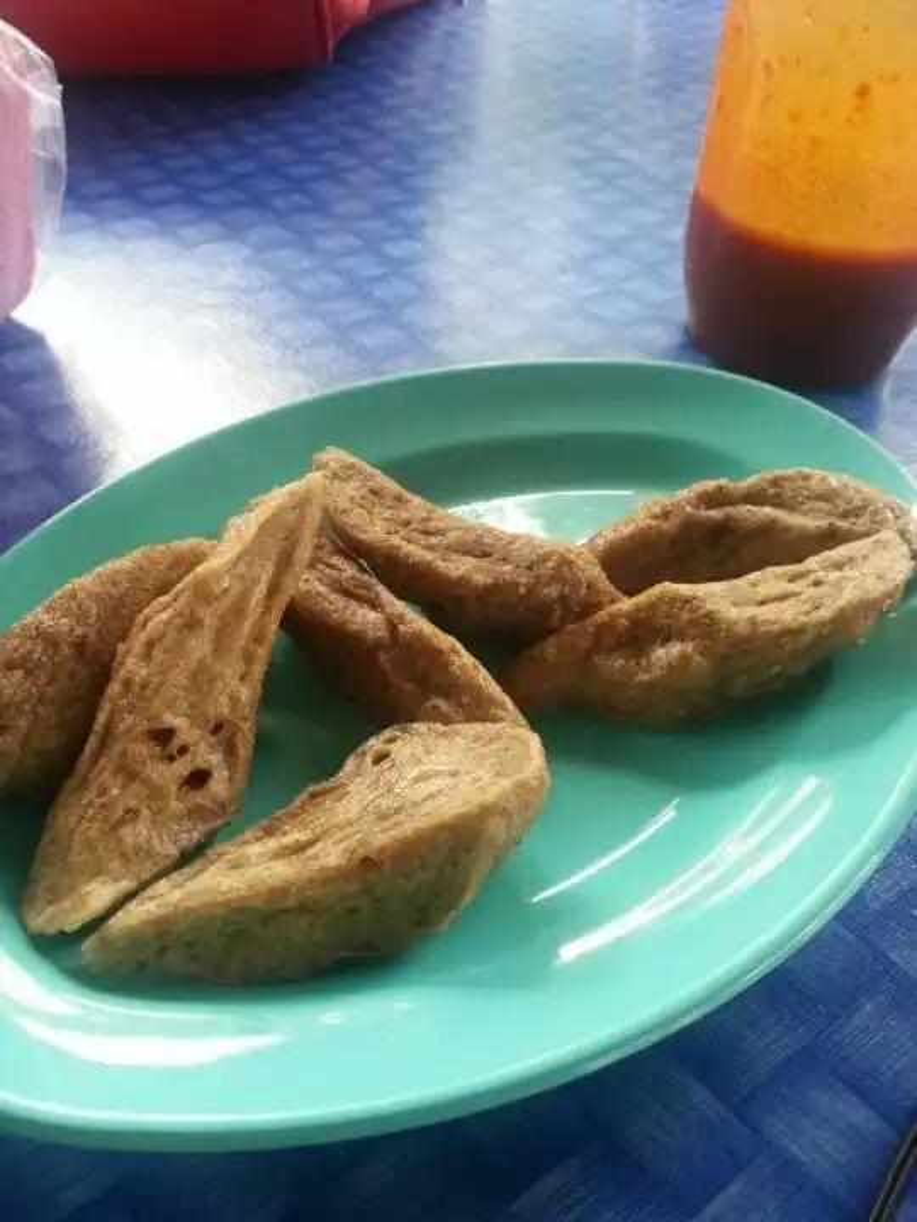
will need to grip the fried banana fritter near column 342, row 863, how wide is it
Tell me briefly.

Around 0.037 m, I'd say.

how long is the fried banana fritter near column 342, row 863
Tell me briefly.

It comes to about 0.100 m.

